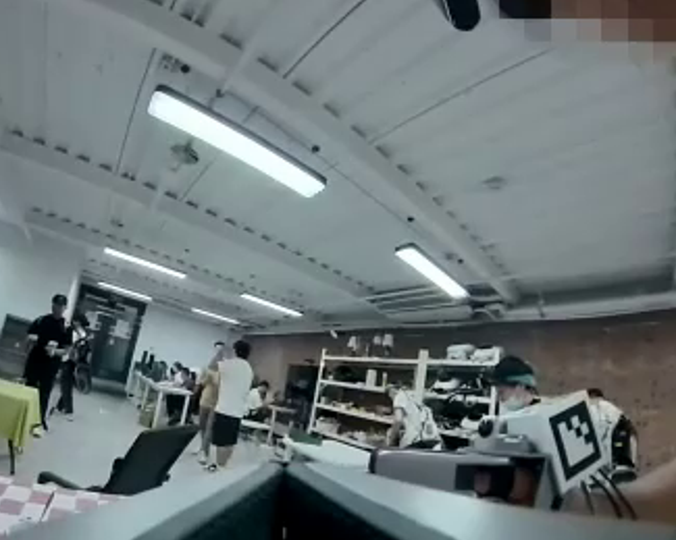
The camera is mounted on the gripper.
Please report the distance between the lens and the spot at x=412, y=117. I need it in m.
1.931 meters
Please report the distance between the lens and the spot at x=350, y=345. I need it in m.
4.894 meters
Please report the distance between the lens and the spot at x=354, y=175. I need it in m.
2.512 meters
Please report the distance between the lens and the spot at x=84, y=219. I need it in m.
3.576 meters
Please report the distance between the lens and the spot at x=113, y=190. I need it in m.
2.592 meters
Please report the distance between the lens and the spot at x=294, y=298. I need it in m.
5.246 meters
